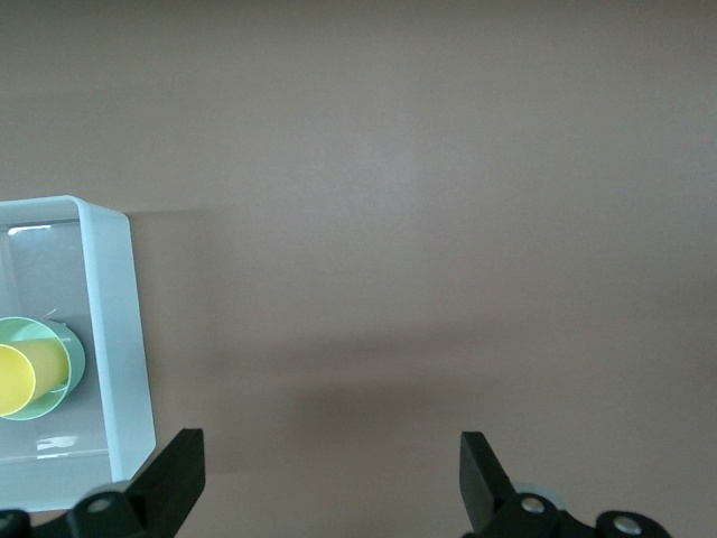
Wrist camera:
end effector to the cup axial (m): 0.283
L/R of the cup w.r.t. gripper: left
